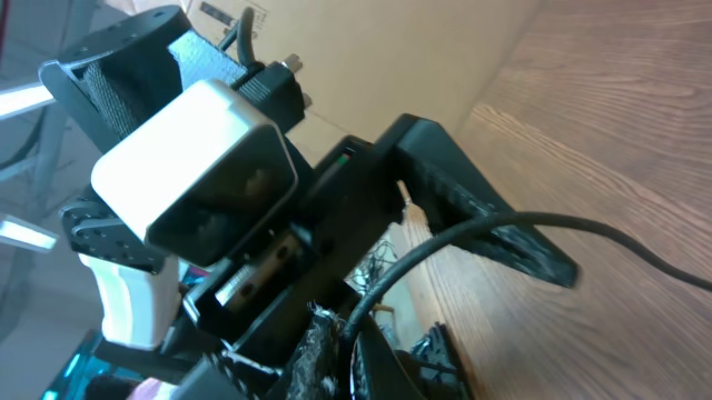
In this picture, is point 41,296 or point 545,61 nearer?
point 545,61

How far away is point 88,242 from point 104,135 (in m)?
0.09

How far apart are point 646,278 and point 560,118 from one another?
318 mm

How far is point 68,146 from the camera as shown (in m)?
3.52

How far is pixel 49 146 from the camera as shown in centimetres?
336.5

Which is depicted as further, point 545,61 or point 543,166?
point 545,61

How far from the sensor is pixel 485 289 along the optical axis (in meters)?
0.59

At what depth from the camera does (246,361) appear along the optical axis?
15.3 cm

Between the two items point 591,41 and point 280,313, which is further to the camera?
point 591,41

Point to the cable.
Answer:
(623, 236)

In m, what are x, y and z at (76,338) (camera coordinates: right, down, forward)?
(-3.213, 1.631, 4.152)

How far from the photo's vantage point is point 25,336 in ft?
13.06

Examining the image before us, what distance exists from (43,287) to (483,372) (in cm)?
497.3

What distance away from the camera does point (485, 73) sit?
874mm

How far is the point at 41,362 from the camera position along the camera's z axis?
4038 millimetres

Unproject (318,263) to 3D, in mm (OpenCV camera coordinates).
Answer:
(-15, 29, 160)

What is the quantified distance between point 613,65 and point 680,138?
0.19 meters

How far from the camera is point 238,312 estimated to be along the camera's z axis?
150mm
